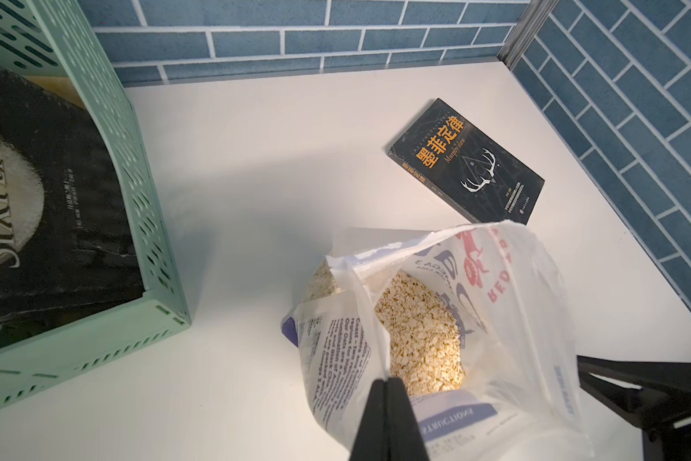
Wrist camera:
Question: What's the end-to-end length of the black book @ x=442, y=150? Reply in plain English.
Answer: The longest visible dimension of the black book @ x=442, y=150 is 0.210 metres.

Question: At what distance from the camera does the black book @ x=442, y=150 appear? Reply in plain English.
Answer: From the look of it, the black book @ x=442, y=150 is 0.431 metres from the camera.

